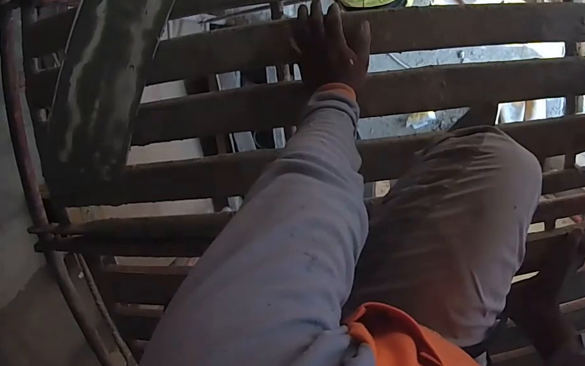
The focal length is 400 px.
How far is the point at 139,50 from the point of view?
22.84 inches

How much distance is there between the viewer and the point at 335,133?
1.372 ft

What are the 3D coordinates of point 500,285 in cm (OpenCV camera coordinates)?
(22.9, 12.6, 39.9)

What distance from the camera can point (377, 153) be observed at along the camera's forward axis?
593mm

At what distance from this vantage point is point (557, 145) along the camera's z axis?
1.856 feet

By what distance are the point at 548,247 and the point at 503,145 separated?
0.375 m

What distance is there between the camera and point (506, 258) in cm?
38.9

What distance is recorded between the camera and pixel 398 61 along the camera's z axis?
2.086 m

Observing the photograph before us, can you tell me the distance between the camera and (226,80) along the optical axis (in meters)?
1.944

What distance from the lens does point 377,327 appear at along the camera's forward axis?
28.1 cm

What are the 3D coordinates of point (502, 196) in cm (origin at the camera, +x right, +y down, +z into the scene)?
(21.9, 1.9, 37.7)

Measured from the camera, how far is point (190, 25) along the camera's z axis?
184.2 cm

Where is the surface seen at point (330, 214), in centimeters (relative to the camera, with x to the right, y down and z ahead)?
(2.8, 2.3, 29.1)
